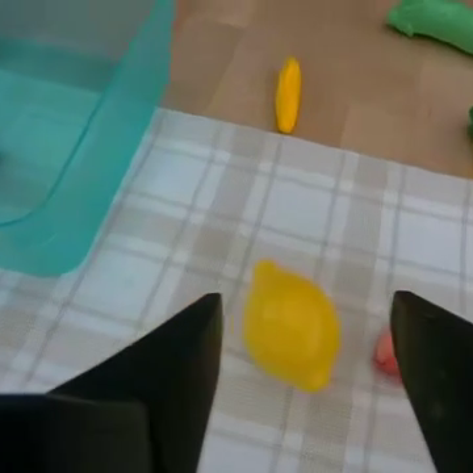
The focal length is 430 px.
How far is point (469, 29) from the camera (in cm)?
32.4
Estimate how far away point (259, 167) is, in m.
0.261
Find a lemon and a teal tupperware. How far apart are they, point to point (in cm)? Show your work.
Lemon: at (291, 323), depth ≈ 18.0 cm
Teal tupperware: at (46, 78), depth ≈ 28.2 cm
Offset across the image ≈ 21.2 cm
Depth offset = 28.2 − 18.0 = 10.2 cm
Distance = √(offset across the image² + depth offset²) = √(21.2² + 10.2²) = 23.5 cm
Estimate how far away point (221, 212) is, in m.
0.243
